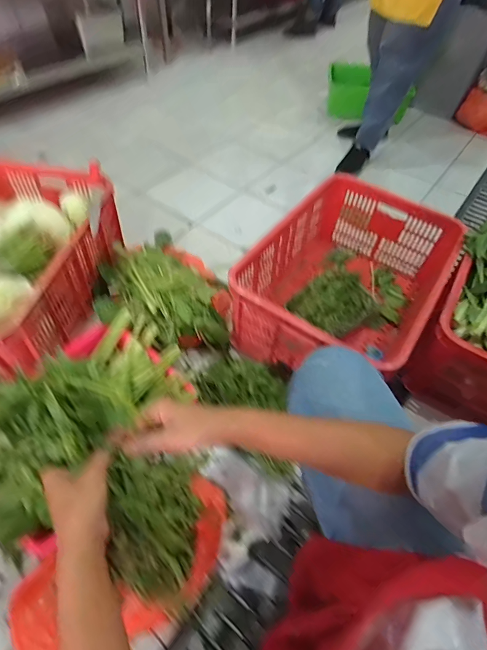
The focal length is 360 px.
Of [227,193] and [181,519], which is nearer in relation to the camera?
[181,519]

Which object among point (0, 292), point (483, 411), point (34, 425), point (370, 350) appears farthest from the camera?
point (370, 350)

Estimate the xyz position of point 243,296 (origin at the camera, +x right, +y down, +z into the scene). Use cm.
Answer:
(0.1, -6.5, 81.8)

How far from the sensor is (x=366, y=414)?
0.47 meters

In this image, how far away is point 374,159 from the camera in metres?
1.80

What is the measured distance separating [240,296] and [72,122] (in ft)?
6.06

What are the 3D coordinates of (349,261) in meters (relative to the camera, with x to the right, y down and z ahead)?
(0.383, -0.230, 1.304)

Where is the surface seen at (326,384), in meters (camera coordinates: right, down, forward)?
(0.116, 0.083, 0.505)

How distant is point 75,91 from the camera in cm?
194.1

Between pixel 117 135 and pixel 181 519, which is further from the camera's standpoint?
pixel 117 135

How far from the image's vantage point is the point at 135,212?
4.927ft

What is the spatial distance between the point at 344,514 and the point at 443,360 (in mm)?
546

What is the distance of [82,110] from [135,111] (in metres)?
0.33

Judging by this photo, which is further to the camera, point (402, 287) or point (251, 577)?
point (402, 287)

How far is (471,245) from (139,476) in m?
1.01

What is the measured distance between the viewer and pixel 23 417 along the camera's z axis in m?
0.32

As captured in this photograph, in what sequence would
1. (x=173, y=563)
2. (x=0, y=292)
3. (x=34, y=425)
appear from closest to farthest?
(x=34, y=425)
(x=173, y=563)
(x=0, y=292)

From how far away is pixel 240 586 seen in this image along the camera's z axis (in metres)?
0.69

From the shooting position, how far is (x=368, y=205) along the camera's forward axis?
46.35 inches

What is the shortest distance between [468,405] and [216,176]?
4.325ft

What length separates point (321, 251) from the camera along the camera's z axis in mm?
1252

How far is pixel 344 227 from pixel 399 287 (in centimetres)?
28.1

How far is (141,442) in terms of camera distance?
0.39 m
